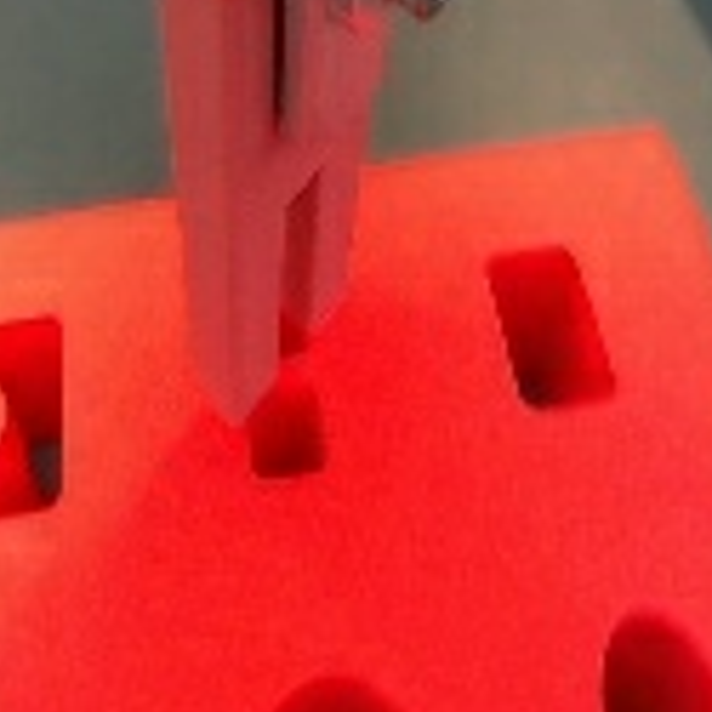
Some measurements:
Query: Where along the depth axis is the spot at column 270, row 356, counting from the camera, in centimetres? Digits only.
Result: 19.3
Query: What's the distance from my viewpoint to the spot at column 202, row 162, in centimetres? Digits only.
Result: 14.5
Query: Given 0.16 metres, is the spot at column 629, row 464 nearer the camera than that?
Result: No
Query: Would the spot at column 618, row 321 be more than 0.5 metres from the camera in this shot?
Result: No
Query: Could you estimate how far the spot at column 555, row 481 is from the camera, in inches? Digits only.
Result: 8.6
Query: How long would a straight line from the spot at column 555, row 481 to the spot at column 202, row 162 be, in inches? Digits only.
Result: 4.4
